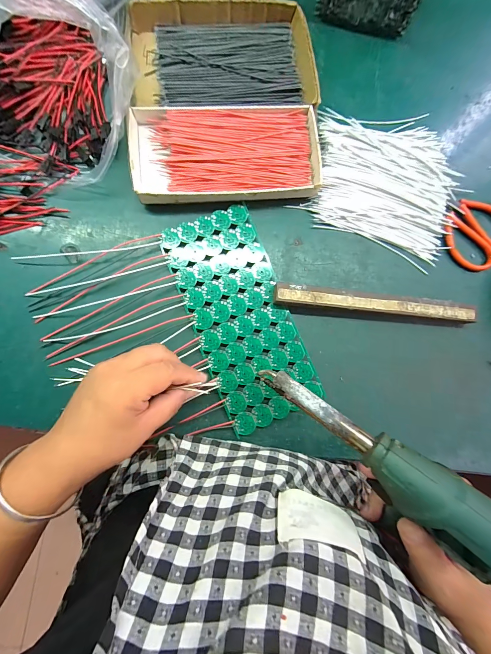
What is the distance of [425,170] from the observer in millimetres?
314

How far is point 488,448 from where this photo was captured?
303 millimetres

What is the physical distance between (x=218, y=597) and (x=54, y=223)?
0.33m

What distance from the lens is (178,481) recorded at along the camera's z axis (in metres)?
0.23

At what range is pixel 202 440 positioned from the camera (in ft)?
0.87

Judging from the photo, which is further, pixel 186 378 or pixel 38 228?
pixel 38 228

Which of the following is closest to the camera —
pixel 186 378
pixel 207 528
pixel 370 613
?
pixel 370 613

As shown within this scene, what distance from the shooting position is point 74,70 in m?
0.29

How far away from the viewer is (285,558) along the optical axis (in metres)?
0.17

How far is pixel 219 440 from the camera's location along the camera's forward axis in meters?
0.27

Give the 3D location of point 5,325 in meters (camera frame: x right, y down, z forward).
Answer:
(-0.230, -0.001, 0.272)

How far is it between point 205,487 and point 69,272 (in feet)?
0.77

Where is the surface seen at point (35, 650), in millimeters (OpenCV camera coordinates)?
(-113, 173, 151)

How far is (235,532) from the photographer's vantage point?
0.589ft

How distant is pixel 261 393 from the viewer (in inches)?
11.07

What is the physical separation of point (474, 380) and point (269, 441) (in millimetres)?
238

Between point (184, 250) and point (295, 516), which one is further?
point (184, 250)

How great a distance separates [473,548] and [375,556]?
0.06 m

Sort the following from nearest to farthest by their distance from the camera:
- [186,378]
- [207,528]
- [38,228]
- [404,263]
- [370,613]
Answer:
[370,613]
[207,528]
[186,378]
[38,228]
[404,263]

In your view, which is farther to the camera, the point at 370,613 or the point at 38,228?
the point at 38,228

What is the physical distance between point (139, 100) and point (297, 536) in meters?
0.41

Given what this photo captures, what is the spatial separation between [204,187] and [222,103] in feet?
0.30

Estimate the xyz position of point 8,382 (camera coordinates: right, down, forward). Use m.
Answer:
(-0.224, 0.053, 0.268)
